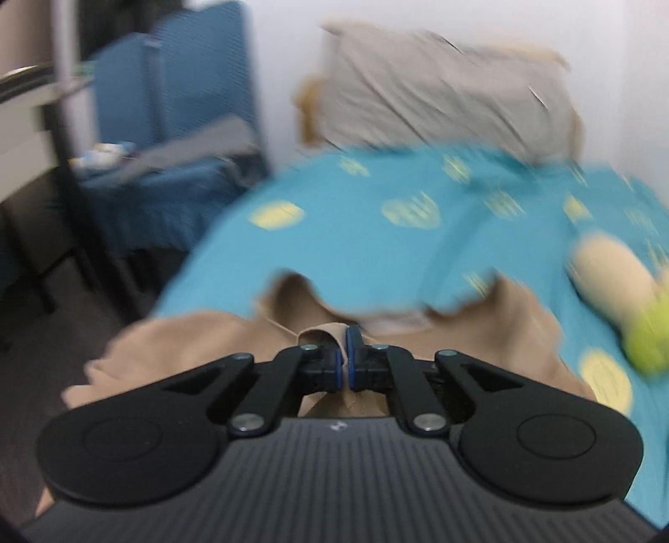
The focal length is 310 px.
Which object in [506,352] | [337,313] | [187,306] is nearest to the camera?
[506,352]

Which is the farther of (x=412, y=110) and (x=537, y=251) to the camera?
(x=412, y=110)

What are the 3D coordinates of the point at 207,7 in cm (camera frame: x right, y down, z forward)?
(-46.2, -87.5, 74.0)

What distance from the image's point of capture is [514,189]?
1.654 ft

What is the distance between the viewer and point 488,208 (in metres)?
0.448

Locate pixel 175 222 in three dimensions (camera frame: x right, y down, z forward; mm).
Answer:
(-459, -102, 779)

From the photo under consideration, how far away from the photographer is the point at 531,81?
601mm

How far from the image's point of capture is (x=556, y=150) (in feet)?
2.071

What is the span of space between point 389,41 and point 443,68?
0.158m

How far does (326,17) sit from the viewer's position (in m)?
0.749

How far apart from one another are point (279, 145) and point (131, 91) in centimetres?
68.4

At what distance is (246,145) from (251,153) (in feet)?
0.084

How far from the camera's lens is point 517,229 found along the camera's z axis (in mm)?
396

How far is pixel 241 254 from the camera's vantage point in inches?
15.77

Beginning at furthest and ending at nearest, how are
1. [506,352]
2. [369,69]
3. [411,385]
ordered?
[369,69] > [506,352] > [411,385]

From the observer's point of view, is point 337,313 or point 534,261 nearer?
point 337,313

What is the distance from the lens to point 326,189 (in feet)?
1.720

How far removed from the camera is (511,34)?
646 millimetres

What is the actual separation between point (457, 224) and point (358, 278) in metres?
0.167

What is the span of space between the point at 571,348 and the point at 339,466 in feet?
0.961

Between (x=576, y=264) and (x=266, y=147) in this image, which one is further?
(x=266, y=147)

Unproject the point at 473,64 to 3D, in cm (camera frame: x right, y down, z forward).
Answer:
(35.0, -50.8, 64.4)

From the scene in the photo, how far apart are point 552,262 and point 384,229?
0.230m
